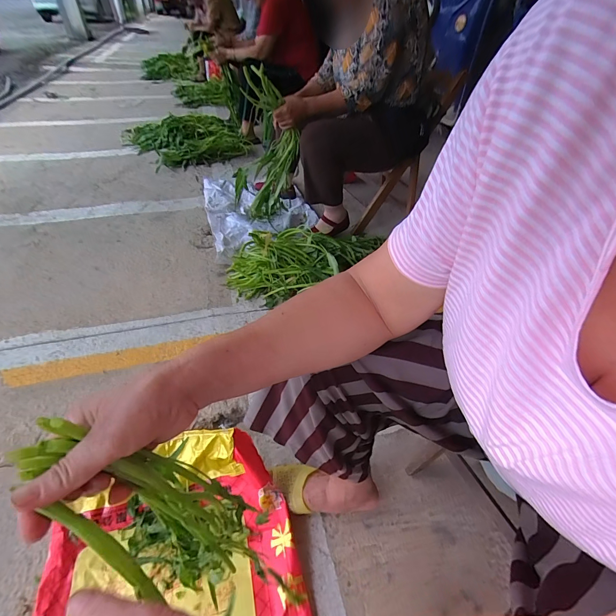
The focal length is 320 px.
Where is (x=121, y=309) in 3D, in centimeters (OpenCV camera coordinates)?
(-60.1, 0.6, 104.3)

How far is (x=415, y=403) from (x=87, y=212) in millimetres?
1739

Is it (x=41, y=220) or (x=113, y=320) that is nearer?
(x=113, y=320)

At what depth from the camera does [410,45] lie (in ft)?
3.440

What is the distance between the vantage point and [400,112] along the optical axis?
3.771 feet

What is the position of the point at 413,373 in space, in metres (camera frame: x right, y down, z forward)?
(0.128, 0.079, 0.391)

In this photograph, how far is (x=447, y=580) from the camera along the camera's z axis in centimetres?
59.9

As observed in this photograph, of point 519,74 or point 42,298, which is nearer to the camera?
point 519,74

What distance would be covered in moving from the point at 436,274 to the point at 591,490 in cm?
17.2

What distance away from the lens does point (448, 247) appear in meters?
0.256

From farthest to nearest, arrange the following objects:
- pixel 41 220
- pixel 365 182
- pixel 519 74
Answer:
pixel 365 182
pixel 41 220
pixel 519 74

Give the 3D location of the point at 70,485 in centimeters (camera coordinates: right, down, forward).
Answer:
(-16.3, 12.2, 22.2)

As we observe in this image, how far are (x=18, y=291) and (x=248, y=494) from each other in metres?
1.075

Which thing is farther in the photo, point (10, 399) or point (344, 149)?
point (344, 149)

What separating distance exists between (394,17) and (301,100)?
1.165ft

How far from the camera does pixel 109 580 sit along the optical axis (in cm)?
56.9

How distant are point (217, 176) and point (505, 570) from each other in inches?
80.78

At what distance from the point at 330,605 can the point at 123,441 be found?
0.567 meters

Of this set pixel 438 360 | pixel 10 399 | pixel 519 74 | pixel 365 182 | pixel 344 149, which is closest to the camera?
pixel 519 74

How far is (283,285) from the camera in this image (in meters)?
1.073

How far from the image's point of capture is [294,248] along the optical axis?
3.582ft

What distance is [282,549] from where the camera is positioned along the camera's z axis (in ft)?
1.957

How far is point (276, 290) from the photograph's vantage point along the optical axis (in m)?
1.084
